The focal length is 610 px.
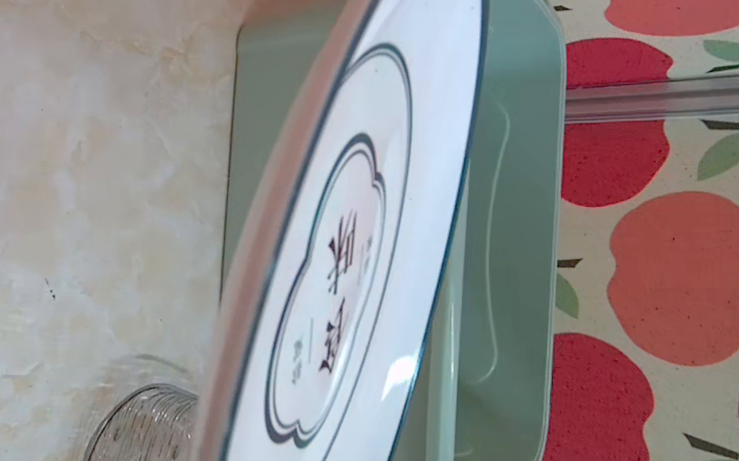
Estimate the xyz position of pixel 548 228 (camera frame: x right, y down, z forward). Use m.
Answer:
(0.144, -0.003, 0.604)

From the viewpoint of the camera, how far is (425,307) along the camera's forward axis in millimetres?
209

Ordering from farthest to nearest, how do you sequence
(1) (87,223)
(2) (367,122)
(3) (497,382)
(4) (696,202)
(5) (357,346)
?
1. (4) (696,202)
2. (3) (497,382)
3. (1) (87,223)
4. (5) (357,346)
5. (2) (367,122)

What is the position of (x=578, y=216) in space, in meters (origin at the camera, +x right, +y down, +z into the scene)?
(0.248, -0.019, 0.897)

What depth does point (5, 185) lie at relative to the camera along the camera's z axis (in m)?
0.301

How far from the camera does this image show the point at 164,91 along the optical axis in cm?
41.4

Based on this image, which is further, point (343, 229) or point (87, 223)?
point (87, 223)

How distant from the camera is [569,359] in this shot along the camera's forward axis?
2.829 feet

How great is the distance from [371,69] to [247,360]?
0.224ft

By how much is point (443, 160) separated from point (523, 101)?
449 mm

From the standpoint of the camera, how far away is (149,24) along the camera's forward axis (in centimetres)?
39.8

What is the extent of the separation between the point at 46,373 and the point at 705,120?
0.810 metres

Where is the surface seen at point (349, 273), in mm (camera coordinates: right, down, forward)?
(-6, 9, 147)

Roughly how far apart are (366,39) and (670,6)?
2.337 feet

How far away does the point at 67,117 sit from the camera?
0.338 m

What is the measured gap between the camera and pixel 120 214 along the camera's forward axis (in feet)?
1.257

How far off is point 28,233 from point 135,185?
3.53 inches

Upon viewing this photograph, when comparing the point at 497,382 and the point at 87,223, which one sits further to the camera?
the point at 497,382

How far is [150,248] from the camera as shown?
41.0cm

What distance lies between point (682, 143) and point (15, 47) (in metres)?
0.792

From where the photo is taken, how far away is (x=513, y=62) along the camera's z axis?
605 mm

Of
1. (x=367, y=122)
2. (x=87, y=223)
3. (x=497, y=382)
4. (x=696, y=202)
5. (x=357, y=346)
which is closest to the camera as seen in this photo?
(x=367, y=122)
